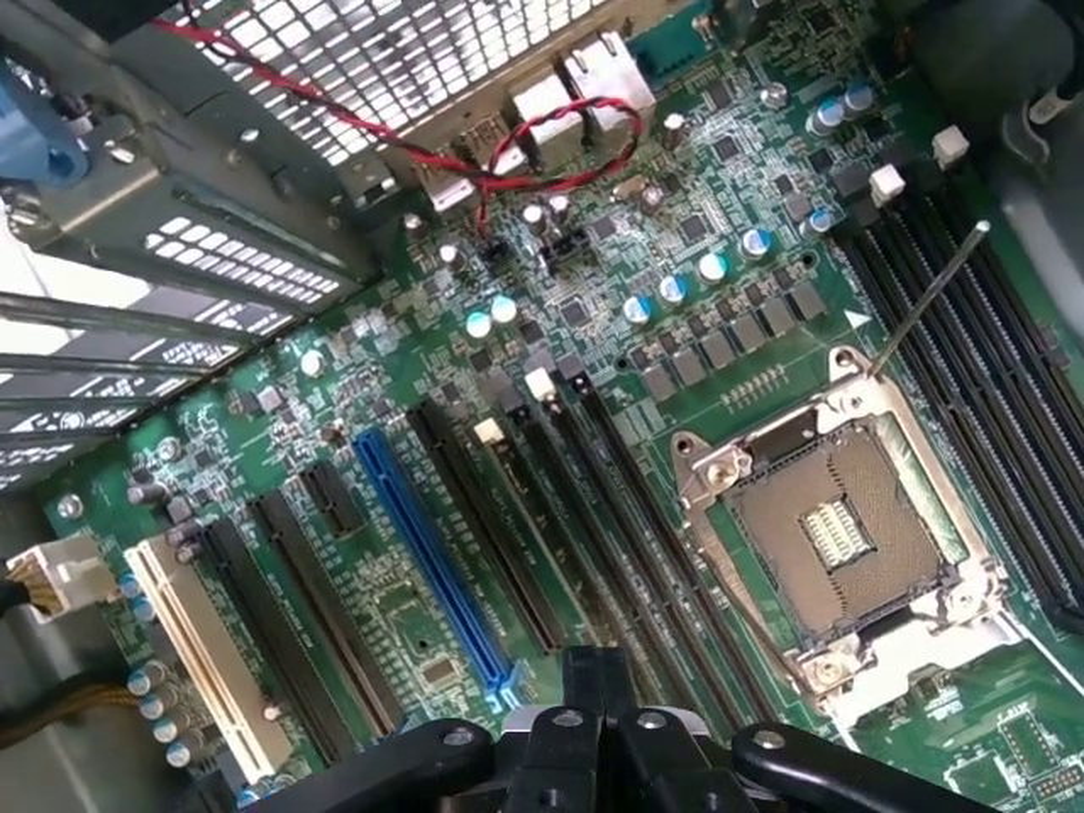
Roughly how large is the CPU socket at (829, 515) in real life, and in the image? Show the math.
Actual size ≈ 8.8 cm
Edge pixels: (776, 417), (915, 675)
Size in pixels = √((915 - 776)² + (675 - 417)²) = 293 px
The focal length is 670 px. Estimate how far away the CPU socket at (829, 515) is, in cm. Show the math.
Depth = focal length · actual size / size in pixels = 670 · 8.8 / 293 = 20.1 cm
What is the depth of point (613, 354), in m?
0.215
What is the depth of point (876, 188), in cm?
19.1
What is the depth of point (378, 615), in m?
0.224
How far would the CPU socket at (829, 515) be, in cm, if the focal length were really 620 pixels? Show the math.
Depth = focal length · actual size / size in pixels = 620 · 8.8 / 293 = 18.6 cm
